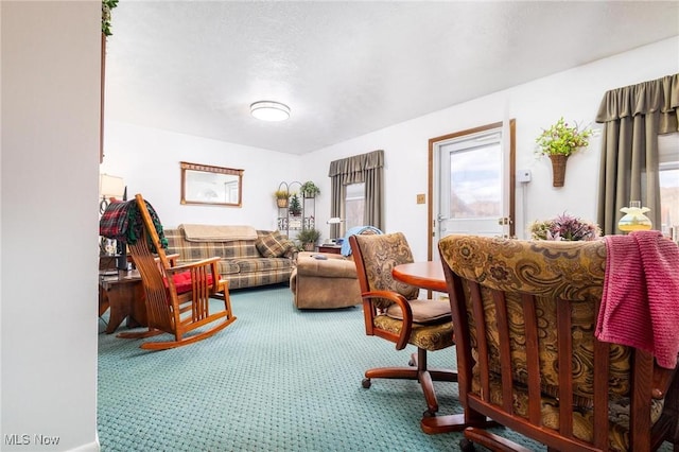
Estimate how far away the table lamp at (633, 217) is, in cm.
148.1
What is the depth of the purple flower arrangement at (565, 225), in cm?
156.7
